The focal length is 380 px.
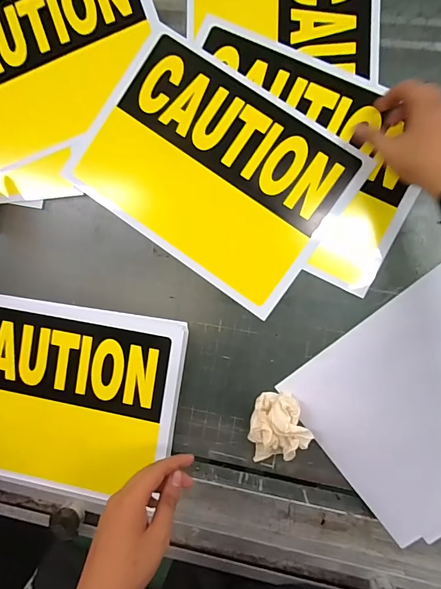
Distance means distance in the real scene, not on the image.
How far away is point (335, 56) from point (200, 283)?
34.9 cm

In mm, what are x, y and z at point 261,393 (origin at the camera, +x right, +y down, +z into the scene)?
(55, 133, 514)

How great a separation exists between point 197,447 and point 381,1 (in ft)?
2.102

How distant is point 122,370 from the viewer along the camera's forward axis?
52.7 centimetres

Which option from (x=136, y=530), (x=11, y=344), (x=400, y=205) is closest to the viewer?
(x=136, y=530)

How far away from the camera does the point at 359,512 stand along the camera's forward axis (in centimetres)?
52.2

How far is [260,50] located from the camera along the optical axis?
1.686 feet

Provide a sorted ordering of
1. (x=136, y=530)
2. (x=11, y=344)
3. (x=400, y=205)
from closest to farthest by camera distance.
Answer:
1. (x=136, y=530)
2. (x=400, y=205)
3. (x=11, y=344)

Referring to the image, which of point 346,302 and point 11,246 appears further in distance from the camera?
point 11,246

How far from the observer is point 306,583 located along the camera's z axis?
494 mm

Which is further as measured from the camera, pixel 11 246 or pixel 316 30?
pixel 11 246

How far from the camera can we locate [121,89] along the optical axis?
0.537 metres

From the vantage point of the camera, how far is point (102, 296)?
54.1 centimetres

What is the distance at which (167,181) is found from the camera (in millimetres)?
529

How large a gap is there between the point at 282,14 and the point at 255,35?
0.041 metres

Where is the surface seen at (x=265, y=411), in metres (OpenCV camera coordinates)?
(0.060, 0.153, 0.501)

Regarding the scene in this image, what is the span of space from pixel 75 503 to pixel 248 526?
241 mm

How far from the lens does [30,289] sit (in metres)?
0.571

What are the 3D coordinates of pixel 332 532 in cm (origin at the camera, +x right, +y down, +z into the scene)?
(15.0, 31.9, 51.2)

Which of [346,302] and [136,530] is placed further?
[346,302]

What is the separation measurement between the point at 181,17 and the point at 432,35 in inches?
13.07

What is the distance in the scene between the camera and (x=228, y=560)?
20.49 inches

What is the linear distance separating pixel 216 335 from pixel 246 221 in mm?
162
